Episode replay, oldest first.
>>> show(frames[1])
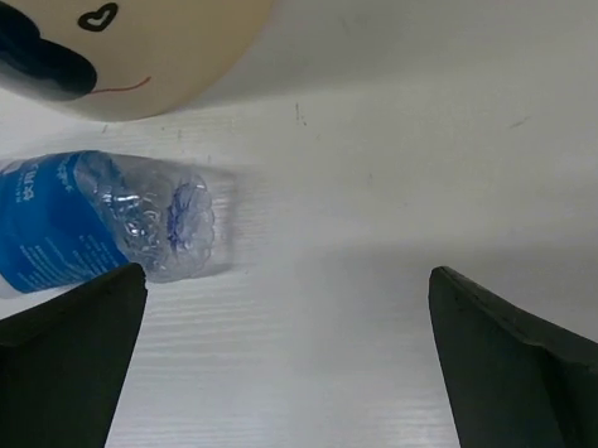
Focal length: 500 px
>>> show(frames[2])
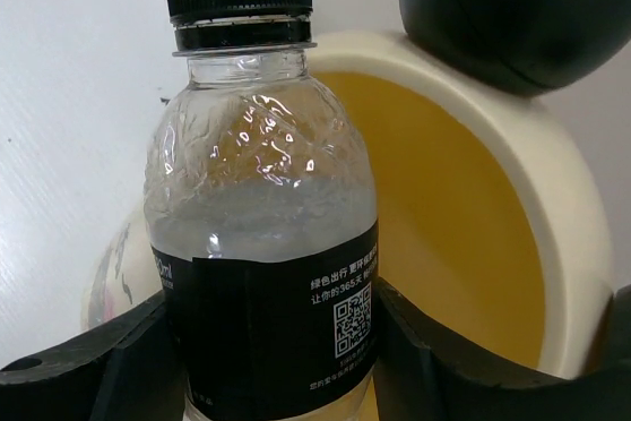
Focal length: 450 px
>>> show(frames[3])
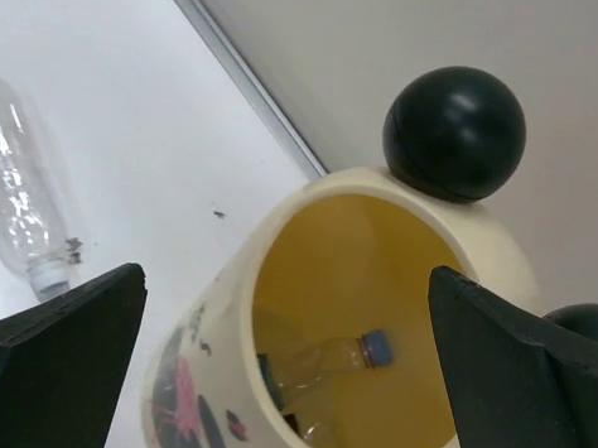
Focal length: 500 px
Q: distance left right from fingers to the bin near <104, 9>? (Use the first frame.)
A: left: 6.5 centimeters
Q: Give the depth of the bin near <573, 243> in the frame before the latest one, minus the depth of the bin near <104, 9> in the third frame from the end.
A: -3.9 centimeters
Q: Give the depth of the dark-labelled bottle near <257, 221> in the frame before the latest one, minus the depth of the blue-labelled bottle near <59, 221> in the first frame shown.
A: -14.0 centimeters
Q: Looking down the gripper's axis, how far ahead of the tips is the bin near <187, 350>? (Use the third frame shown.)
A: ~7.1 centimeters
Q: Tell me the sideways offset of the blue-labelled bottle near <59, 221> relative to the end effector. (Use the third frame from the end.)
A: left: 11.1 centimeters
